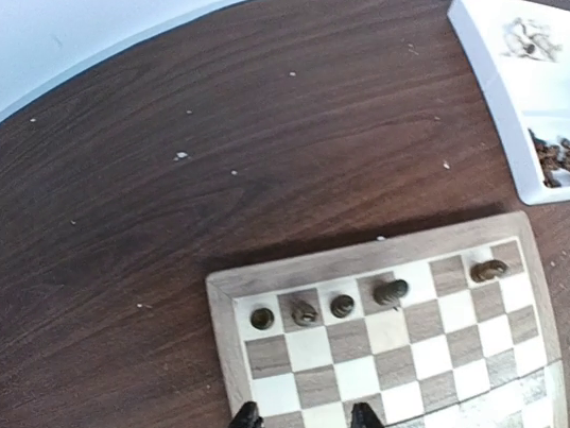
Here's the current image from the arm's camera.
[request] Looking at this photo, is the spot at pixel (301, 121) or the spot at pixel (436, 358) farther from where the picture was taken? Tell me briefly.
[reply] The spot at pixel (301, 121), by depth.
